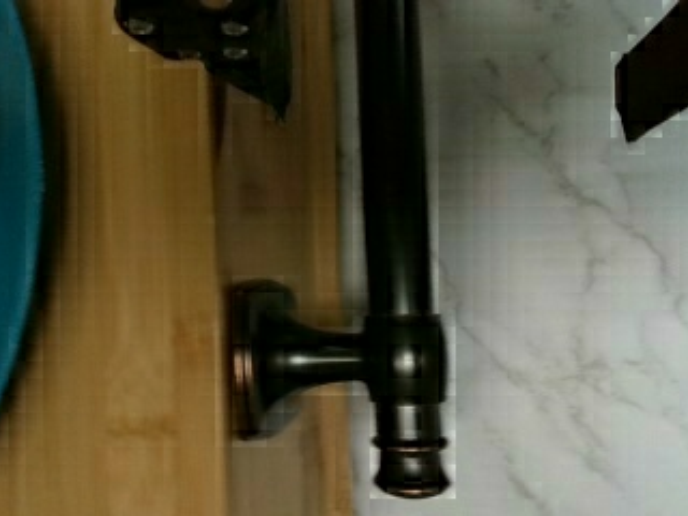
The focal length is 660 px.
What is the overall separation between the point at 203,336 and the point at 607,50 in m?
0.21

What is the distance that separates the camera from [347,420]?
299 mm

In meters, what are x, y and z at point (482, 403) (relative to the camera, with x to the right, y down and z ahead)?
(0.060, 0.063, 0.290)

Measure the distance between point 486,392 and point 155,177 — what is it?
174 mm

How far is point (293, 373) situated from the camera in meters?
0.21

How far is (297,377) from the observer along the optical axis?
213 millimetres

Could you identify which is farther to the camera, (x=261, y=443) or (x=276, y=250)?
(x=276, y=250)

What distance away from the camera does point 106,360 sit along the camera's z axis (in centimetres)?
19.1

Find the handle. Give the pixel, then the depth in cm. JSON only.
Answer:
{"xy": [392, 194], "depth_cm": 21.2}

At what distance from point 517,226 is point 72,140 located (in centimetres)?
18.2

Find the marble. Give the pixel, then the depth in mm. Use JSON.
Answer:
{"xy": [594, 256], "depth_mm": 279}

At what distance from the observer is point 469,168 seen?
0.967 feet

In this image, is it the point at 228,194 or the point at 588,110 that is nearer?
the point at 228,194

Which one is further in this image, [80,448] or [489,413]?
[489,413]

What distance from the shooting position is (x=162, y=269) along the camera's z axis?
7.36 inches

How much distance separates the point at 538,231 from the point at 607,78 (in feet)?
0.23

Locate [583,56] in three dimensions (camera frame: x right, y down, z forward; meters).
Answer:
(0.100, -0.084, 0.282)

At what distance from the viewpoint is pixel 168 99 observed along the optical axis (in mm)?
188

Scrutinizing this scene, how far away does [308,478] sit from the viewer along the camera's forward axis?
0.866 ft
